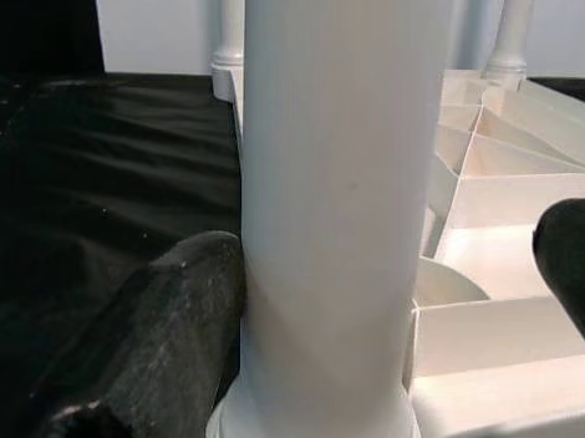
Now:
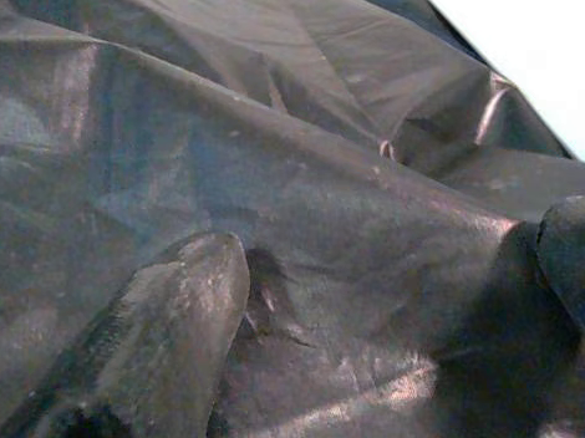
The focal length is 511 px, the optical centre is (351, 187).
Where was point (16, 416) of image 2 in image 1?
on the gripper
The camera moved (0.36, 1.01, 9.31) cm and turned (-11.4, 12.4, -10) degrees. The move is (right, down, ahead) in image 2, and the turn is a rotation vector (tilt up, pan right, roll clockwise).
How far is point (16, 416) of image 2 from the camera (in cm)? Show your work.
In image 1: it moves with the camera, so can't triangulate
Depth ≈ 5.8 cm
